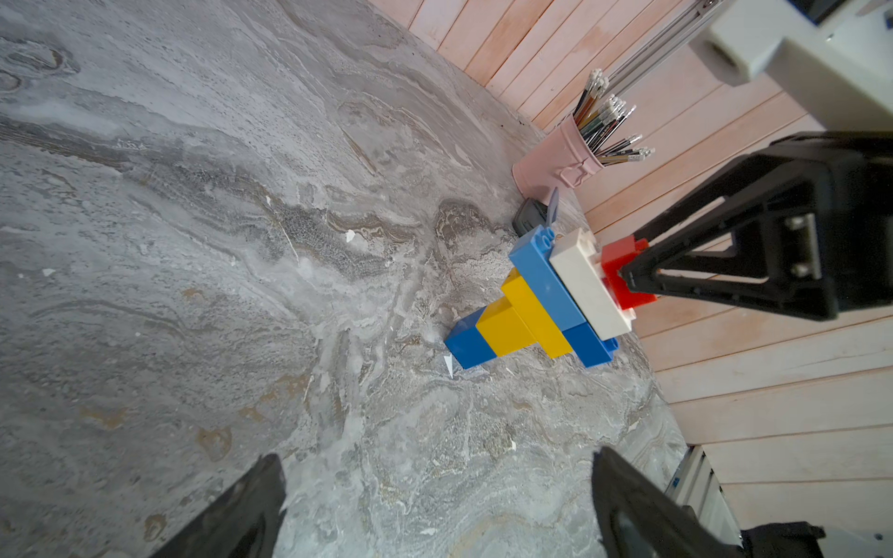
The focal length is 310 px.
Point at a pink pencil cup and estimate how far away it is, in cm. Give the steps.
Location: (559, 163)
Edge pixels: (538, 144), (572, 189)
Apparent size = sqrt((572 - 538)^2 + (189 - 144)^2) = 56 px
Physical size ≈ 8.2 cm
Depth = focal length * physical size / apparent size = 310 * 8.2 / 56 = 45.4 cm
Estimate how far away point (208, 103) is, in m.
0.218
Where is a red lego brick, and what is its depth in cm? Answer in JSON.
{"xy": [621, 250], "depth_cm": 18.6}
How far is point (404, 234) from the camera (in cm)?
29.4
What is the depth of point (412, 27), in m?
0.477
